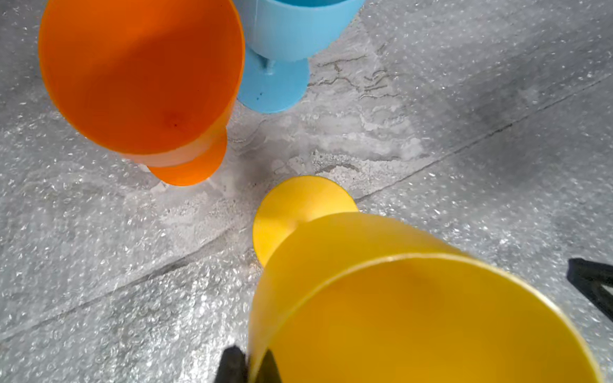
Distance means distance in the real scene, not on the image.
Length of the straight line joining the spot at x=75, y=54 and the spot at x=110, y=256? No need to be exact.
It's about 18 cm.

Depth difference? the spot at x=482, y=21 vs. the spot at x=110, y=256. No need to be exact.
9 cm farther.

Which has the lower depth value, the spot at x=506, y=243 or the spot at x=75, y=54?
That would be the spot at x=75, y=54.

